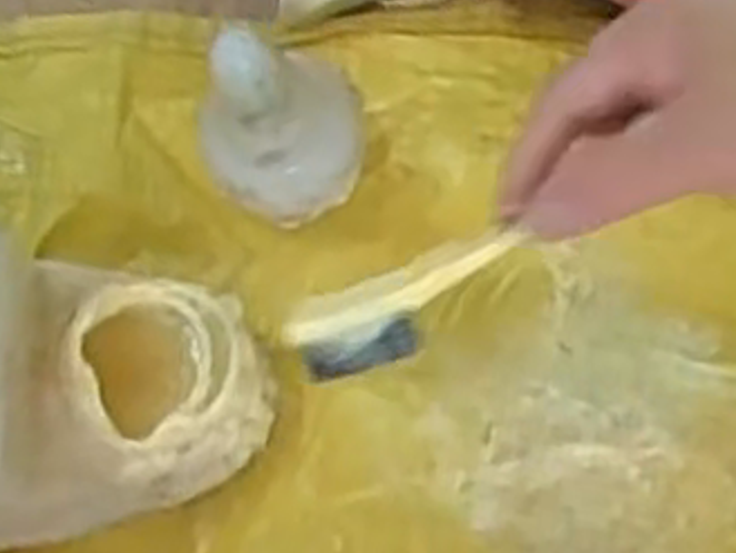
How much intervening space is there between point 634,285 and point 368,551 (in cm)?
15.6

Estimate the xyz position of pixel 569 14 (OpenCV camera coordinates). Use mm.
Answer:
(92, -120, 686)

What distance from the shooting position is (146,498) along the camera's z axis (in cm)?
59.6

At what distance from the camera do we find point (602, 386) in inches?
23.59

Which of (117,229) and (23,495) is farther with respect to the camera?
(117,229)

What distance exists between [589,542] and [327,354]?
0.15m

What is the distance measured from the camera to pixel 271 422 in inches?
24.05

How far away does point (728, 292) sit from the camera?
2.034ft

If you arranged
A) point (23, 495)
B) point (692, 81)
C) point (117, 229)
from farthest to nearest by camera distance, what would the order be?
point (117, 229), point (23, 495), point (692, 81)

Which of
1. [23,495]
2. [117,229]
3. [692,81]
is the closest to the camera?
[692,81]

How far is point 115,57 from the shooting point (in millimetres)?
675

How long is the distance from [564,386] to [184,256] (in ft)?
0.58

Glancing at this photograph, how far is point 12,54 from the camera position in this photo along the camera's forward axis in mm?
682

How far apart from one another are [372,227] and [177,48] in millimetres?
126

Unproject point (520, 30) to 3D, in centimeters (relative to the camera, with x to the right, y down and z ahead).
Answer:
(6.8, -10.9, 66.8)

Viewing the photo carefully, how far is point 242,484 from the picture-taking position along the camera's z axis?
23.91 inches

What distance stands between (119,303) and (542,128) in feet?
0.70

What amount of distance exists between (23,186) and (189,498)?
15.7 centimetres

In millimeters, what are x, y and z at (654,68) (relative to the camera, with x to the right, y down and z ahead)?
(83, -60, 435)

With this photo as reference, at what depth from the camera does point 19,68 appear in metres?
0.68

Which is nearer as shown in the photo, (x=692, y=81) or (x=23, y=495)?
(x=692, y=81)

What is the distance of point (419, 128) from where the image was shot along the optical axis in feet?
2.16

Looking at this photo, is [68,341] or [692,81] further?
[68,341]
